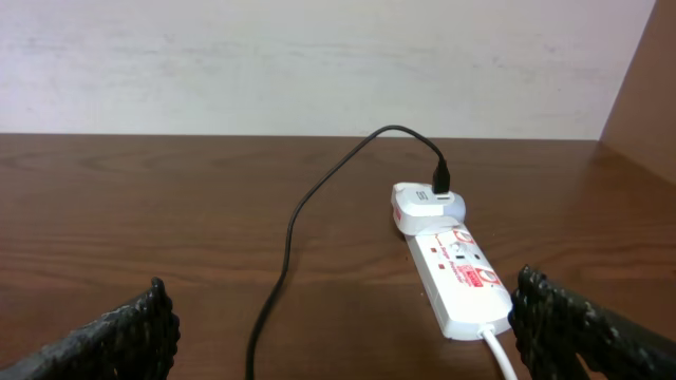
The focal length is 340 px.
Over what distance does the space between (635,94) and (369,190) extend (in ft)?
1.642

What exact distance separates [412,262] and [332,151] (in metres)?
0.272

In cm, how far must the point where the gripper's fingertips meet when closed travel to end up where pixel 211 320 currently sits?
22.4

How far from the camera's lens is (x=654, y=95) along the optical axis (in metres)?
0.541

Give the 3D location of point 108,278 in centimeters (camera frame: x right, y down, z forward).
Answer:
(-21.1, 8.3, 31.6)

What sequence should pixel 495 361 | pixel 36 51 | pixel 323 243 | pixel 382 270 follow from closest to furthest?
pixel 495 361 → pixel 382 270 → pixel 323 243 → pixel 36 51

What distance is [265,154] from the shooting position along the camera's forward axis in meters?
0.547

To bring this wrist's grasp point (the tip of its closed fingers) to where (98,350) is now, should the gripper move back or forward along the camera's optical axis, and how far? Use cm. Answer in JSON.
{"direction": "back", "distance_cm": 2.7}

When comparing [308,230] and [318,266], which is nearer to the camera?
[318,266]

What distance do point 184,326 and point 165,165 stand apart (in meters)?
0.303

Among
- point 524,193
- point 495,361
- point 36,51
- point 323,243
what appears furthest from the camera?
point 36,51

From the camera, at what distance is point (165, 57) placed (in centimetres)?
53.4

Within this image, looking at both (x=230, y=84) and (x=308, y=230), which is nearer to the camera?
(x=308, y=230)

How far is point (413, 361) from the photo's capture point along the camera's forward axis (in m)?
0.257

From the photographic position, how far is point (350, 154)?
53.1 cm

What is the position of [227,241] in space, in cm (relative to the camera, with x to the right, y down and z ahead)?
(-11.5, 5.6, 36.7)

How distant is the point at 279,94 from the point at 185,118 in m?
0.168

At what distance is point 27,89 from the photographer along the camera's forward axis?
54.6cm

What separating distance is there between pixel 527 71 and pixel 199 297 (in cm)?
60.6

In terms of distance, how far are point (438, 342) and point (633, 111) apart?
1.917 feet

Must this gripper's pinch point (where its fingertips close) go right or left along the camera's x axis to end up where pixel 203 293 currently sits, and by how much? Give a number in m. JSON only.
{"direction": "left", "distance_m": 0.117}

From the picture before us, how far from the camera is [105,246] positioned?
0.352m

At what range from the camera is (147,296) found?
0.087m

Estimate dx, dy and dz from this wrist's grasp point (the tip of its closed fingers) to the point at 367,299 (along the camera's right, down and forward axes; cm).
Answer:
(2.9, 6.4, 21.1)

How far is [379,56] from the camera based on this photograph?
0.555 metres

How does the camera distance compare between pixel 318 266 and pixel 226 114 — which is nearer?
pixel 318 266

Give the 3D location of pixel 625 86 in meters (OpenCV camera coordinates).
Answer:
(0.508, -0.179, 0.592)
